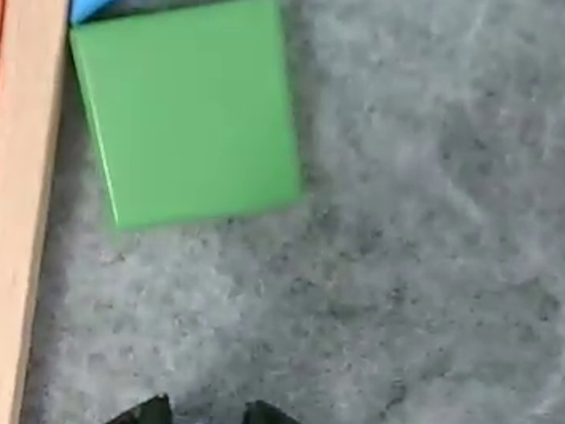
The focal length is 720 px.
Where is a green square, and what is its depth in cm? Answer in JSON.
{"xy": [185, 91], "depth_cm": 12.4}
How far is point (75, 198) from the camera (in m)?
0.139
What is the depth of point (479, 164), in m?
0.136
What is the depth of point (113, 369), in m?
0.152
